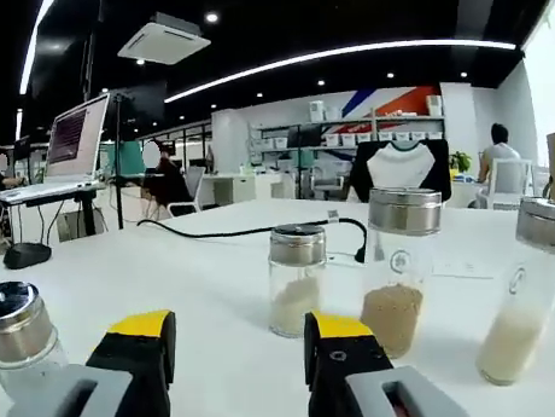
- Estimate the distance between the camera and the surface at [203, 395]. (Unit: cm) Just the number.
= 12.5
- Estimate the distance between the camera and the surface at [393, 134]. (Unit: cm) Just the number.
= 432.8
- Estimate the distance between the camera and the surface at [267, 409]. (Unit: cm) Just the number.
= 11.9
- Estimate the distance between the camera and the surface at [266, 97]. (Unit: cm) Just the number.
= 534.8
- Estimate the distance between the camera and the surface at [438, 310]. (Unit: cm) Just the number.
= 20.8
